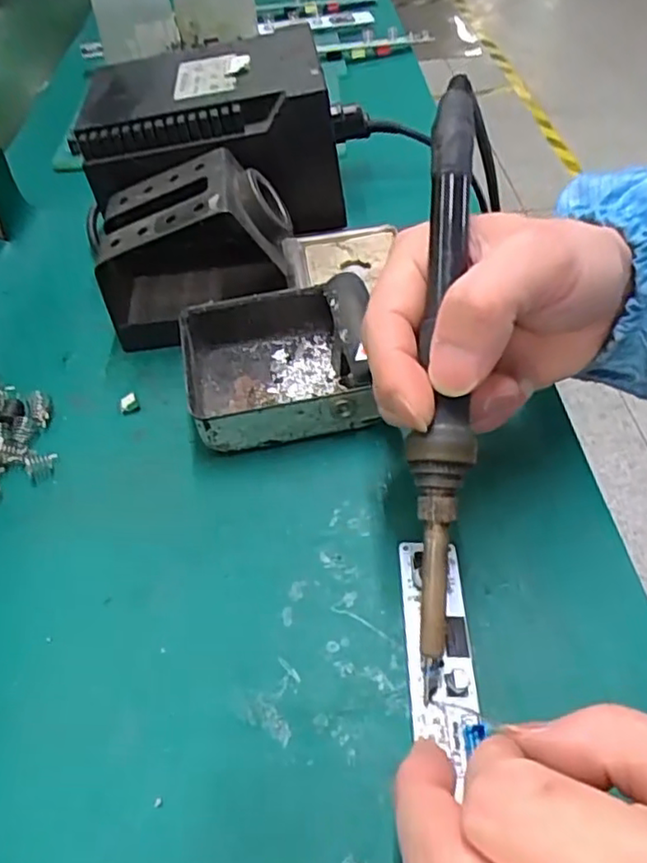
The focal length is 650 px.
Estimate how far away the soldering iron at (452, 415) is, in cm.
21.5
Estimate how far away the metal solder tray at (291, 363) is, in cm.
30.8
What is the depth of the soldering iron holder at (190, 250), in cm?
34.0
